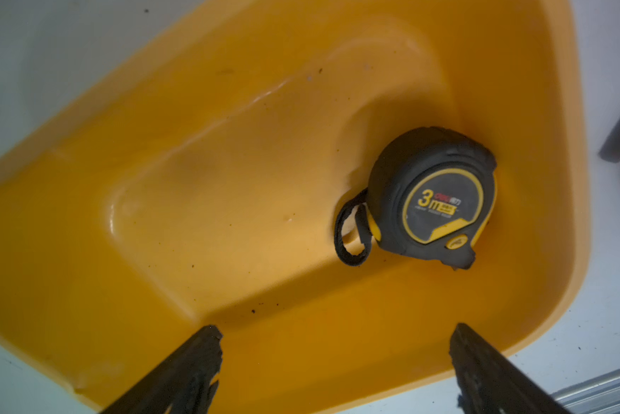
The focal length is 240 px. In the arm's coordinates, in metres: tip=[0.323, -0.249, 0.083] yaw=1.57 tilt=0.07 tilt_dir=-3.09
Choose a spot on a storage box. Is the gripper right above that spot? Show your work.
Storage box: at (257, 101)
Spot straight below the gripper: (336, 248)
Gap right in the image ≈ -0.040 m
Gap up in the image ≈ 0.080 m
Image right, in the arm's axes = (cos(yaw), sin(yaw)) = (cos(1.57), sin(1.57)) = (0.001, 1.000)
Image up, in the arm's axes = (-sin(yaw), cos(yaw)) = (-1.000, 0.001)
Move = gap right × image right + gap up × image up = -0.040 × (0.001, 1.000) + 0.080 × (-1.000, 0.001) = (-0.080, -0.040) m
New position = tip + move = (0.323, -0.249) + (-0.080, -0.040) = (0.243, -0.289) m
Length of the move = √((-0.080)² + (-0.040)²) = 0.089 m
Lined up (within 0.02 m)? 0.089 ≥ 0.02, so no
